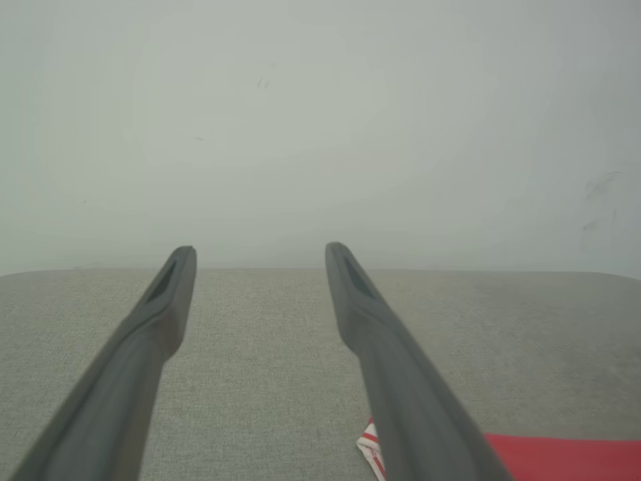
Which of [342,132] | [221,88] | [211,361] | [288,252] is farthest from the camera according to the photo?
[288,252]

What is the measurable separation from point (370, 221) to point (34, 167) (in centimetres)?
63.1

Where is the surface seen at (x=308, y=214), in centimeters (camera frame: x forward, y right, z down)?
(64.5, -2.4, -5.3)

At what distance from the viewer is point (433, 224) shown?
715mm

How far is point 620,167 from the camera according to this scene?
746 mm

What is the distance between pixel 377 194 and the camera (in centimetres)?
65.7

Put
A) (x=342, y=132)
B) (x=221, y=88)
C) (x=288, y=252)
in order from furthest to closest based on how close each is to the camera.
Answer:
(x=288, y=252)
(x=342, y=132)
(x=221, y=88)

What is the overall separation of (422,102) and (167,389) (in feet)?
1.918

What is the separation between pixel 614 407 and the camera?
32.6cm

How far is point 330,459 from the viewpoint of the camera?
0.802ft

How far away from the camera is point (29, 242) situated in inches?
21.86

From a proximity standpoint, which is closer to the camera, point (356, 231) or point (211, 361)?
point (211, 361)

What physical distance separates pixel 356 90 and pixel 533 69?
0.327 meters

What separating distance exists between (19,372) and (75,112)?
1.374 ft

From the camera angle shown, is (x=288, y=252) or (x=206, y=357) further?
(x=288, y=252)

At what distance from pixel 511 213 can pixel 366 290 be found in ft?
2.510

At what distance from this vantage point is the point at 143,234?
23.42 inches

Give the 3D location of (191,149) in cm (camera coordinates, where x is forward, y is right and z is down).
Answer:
(54.6, -22.5, -15.9)

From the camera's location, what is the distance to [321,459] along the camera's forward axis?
24.3 cm

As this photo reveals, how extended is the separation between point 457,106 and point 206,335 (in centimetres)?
57.2

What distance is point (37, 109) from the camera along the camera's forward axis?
1.523 feet

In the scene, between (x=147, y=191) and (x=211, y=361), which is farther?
(x=147, y=191)

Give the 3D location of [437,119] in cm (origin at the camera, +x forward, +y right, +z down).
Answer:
(61.5, 21.0, -22.1)
